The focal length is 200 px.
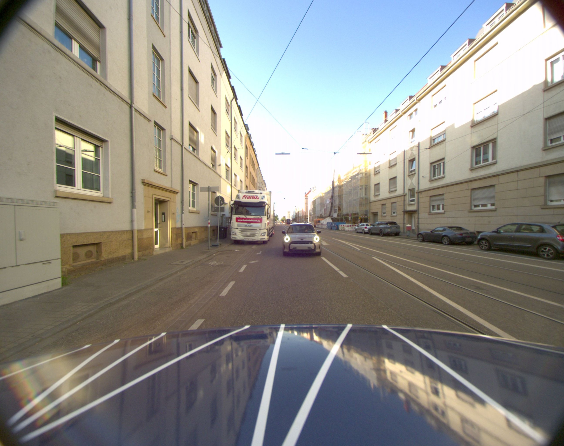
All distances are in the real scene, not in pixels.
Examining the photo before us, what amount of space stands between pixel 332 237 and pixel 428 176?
11.5 m

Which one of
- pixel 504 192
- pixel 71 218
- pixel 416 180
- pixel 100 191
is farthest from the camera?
pixel 416 180

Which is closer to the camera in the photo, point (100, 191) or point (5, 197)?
point (5, 197)

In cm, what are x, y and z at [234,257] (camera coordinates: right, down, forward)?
(-221, 150, 908)

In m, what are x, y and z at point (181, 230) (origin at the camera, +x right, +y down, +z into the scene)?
(-5.30, 0.25, 10.36)

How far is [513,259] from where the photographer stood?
8717 millimetres

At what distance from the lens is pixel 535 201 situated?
450 inches

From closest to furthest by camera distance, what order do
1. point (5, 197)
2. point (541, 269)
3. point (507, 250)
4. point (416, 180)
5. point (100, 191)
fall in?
point (5, 197) → point (100, 191) → point (541, 269) → point (507, 250) → point (416, 180)

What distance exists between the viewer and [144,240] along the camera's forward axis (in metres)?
7.62

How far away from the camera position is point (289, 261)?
8334mm

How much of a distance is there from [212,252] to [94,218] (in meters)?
5.09

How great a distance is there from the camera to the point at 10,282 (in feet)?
11.3

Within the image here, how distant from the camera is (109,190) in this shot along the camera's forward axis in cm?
609

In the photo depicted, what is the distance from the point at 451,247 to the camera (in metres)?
12.7

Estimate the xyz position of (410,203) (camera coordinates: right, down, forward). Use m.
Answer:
(14.55, -2.50, 22.55)

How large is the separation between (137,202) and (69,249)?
2795 mm

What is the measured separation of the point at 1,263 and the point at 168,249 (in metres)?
6.16

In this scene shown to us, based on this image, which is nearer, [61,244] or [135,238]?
[61,244]

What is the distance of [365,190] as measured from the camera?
3179 centimetres

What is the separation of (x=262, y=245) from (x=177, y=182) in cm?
658

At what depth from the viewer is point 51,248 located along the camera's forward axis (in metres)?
4.03

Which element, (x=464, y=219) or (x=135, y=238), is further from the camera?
(x=464, y=219)

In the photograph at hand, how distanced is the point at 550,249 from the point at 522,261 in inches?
48.2
